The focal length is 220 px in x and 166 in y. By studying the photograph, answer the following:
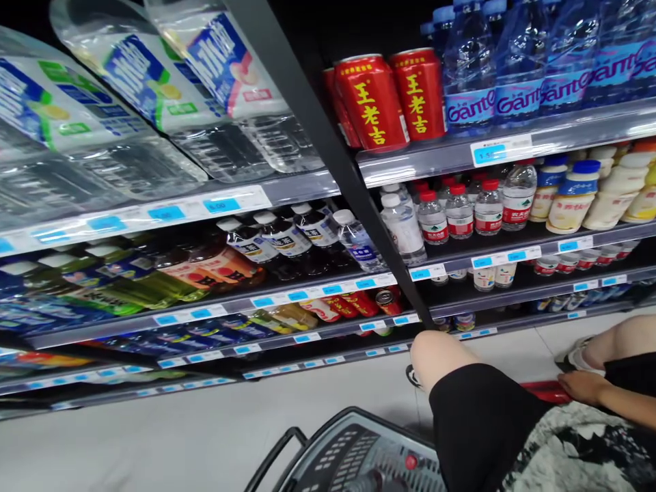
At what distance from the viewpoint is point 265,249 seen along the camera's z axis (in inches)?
20.16

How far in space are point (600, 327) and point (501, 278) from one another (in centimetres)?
75.6

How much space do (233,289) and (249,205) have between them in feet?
1.323

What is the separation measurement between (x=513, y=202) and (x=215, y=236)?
2.117 ft

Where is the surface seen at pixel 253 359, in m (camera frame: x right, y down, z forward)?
(-0.336, 0.749, 1.337)

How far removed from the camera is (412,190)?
1.463 feet

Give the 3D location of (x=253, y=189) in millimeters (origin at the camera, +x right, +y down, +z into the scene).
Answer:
(-87, -98, 343)

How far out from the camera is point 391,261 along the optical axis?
0.418 metres

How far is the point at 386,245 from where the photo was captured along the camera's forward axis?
386 millimetres

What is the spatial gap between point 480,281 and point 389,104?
0.584 m

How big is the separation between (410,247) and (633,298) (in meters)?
1.118

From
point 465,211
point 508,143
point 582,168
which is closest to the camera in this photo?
point 508,143

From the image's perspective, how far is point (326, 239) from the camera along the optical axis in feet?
1.559

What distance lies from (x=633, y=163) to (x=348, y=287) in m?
0.630

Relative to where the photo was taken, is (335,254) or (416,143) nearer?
(416,143)

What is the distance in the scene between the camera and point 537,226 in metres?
0.428

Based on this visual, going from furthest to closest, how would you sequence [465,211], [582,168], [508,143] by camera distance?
[465,211]
[582,168]
[508,143]

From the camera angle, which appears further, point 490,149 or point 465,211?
point 465,211

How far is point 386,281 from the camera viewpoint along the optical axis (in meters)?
0.477

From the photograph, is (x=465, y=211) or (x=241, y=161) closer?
(x=241, y=161)

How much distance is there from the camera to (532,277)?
56.3cm

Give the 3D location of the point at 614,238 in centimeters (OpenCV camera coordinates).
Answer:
(59.8, -2.1, 27.8)

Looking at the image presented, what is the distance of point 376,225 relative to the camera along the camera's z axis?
0.343 m
